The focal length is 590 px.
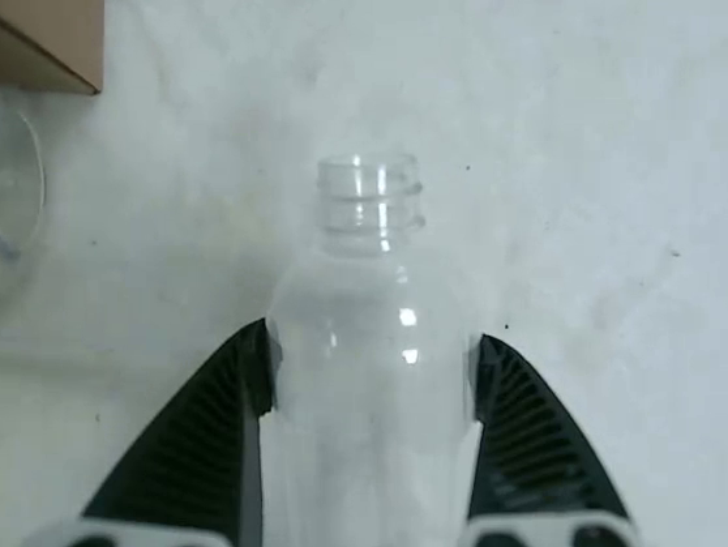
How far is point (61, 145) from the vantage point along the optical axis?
0.151m

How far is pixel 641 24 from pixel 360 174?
8.8 centimetres

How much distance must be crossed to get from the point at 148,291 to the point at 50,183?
3.5 cm

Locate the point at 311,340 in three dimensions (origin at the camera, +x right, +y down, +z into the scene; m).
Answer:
(-0.013, 0.017, 0.147)

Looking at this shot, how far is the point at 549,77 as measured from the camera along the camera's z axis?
0.159 metres

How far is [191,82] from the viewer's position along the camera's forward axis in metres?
0.153

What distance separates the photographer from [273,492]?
0.499 feet

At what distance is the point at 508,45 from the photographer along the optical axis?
0.518 feet

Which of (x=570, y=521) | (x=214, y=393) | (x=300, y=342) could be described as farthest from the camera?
(x=300, y=342)

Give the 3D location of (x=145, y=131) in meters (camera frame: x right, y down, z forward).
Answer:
(-0.055, -0.036, 0.152)

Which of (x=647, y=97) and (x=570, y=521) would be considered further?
(x=647, y=97)

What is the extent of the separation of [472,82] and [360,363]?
0.080 meters

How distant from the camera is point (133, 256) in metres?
0.152

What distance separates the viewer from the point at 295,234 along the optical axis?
155 millimetres

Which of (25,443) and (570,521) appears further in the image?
(25,443)

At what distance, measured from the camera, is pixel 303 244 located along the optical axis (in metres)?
0.155

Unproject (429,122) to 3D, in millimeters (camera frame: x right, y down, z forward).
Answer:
(18, -40, 157)

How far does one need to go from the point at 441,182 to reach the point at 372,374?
0.054 m

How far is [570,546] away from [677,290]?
0.112 meters

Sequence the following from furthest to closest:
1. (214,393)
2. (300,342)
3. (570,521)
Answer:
(300,342) → (214,393) → (570,521)

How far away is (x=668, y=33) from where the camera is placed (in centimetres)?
16.1

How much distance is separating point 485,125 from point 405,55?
0.093 ft

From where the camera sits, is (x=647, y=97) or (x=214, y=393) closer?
(x=214, y=393)
